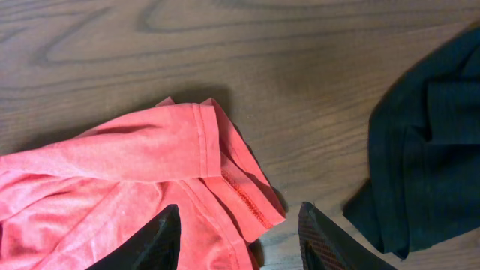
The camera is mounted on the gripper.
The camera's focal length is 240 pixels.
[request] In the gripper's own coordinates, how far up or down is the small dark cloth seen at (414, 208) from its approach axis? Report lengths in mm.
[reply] down by 64 mm
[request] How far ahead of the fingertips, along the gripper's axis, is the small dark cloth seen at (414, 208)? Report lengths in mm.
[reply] 80 mm
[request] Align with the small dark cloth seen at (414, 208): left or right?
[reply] right
